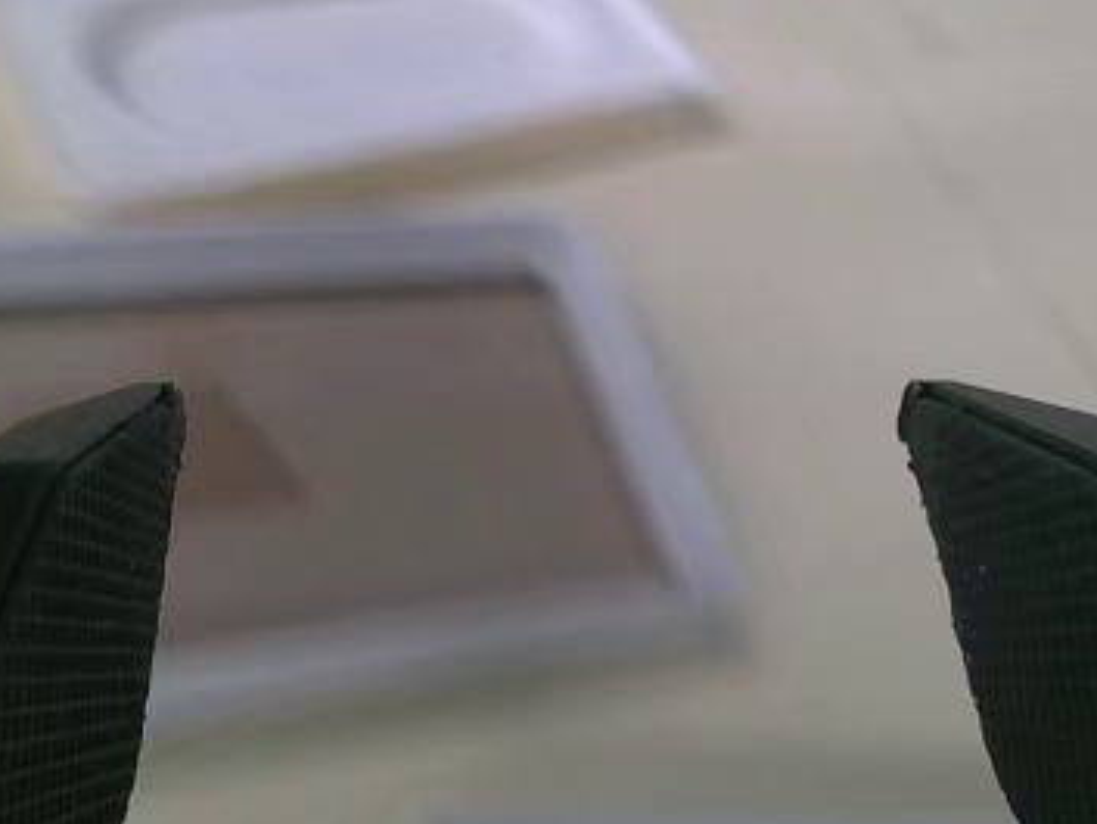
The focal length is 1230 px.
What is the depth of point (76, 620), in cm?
7.5
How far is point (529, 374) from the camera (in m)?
0.257
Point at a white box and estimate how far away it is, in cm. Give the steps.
Position in the image: (346, 51)
Opposite edges: (18, 76), (669, 28)
Apparent size = √((669 − 18)² + (76 − 28)²) = 653 px
Real size ≈ 17.1 cm
Distance from the camera = focal length × real size ÷ apparent size = 1230 × 17.1 ÷ 653 = 32.2 cm
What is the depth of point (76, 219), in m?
0.261
